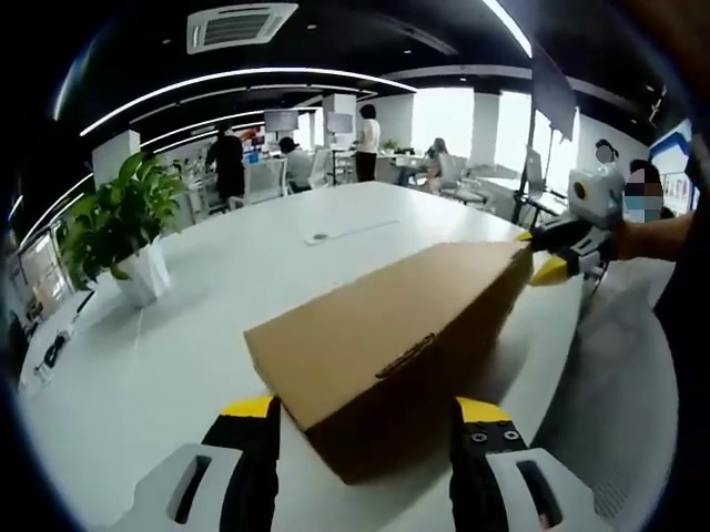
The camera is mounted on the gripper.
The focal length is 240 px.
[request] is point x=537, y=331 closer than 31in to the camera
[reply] yes
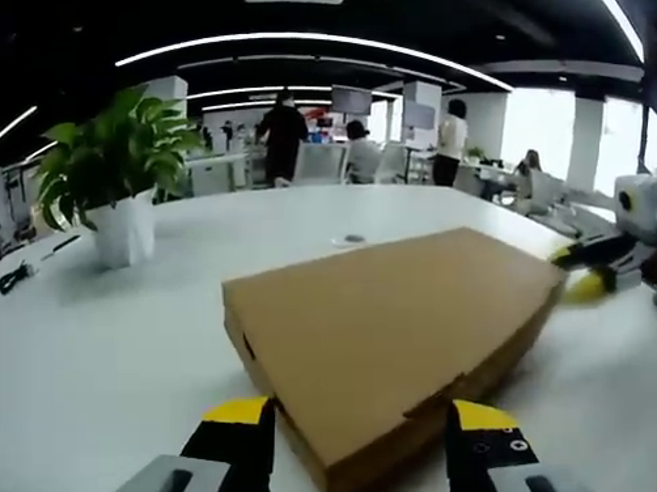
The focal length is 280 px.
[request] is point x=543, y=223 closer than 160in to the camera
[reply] yes
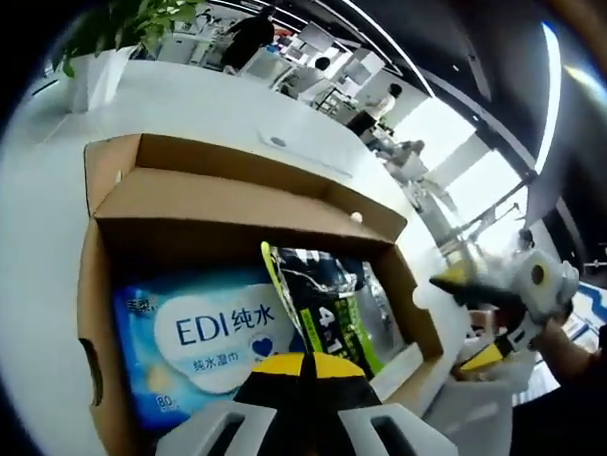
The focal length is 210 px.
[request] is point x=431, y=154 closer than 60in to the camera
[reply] no
